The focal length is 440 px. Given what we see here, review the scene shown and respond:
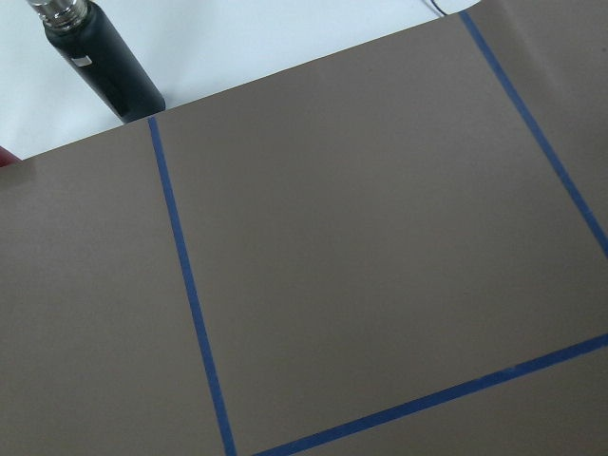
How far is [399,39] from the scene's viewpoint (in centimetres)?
53.0

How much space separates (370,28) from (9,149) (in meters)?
0.527

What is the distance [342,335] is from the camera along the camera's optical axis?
0.423 m

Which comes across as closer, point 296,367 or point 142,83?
point 296,367

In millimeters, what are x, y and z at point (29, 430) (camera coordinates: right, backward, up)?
(-267, -427, -195)

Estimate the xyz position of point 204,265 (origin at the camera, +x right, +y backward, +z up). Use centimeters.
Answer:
(-10.4, -46.2, -3.6)

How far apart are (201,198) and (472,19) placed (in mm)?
383

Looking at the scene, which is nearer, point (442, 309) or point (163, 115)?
point (442, 309)

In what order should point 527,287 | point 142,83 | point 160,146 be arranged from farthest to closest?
1. point 142,83
2. point 160,146
3. point 527,287

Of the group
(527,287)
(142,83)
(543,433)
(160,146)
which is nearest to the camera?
(543,433)

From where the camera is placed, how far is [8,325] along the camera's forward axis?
46.5 centimetres

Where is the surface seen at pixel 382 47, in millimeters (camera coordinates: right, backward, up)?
(93, -529, 220)

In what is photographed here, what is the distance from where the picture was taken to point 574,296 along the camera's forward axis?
41.1 centimetres

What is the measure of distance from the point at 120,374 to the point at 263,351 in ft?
0.474

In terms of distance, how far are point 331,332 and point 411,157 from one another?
0.672 ft

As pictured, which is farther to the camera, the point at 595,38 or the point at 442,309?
the point at 595,38

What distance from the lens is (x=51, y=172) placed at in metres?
0.522

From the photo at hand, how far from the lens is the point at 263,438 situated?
1.319ft

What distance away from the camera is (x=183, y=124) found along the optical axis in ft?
1.719

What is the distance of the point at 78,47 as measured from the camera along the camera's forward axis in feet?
1.621

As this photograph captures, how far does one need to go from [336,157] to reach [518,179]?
0.189 metres

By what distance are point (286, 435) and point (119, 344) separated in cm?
19.0

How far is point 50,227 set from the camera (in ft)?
1.631
